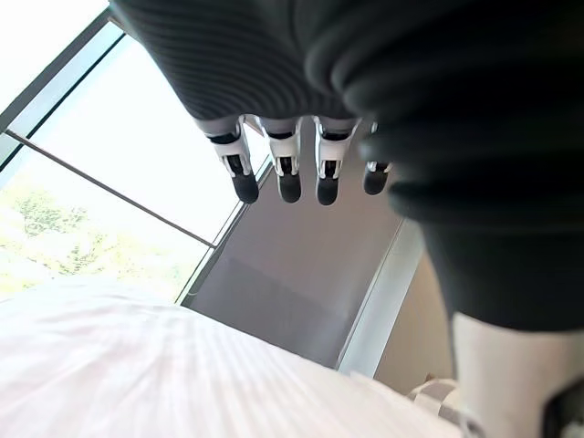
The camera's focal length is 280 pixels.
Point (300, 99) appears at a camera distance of 0.083 m.
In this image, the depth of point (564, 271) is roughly 0.062 m.
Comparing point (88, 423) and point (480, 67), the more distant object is point (88, 423).
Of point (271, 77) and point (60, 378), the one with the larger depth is point (60, 378).
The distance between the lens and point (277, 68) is 0.074 m.
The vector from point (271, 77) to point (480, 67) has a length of 0.050 m.
